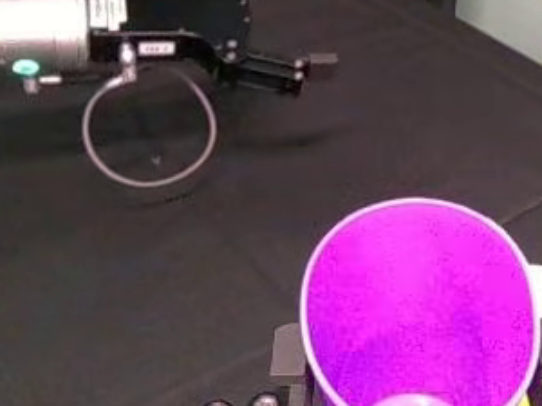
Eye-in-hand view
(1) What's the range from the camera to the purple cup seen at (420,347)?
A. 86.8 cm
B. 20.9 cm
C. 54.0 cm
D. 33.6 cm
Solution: B
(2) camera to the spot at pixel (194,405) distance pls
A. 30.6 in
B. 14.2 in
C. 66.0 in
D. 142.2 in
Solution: B
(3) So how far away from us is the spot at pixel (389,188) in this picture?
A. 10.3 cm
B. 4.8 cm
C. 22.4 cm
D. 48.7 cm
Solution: D
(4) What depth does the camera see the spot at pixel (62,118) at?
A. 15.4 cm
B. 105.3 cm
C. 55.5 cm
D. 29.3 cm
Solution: C
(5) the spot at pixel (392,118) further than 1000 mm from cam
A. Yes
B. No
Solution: B
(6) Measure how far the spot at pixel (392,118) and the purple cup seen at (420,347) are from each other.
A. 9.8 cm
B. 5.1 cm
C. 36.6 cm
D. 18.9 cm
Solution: C
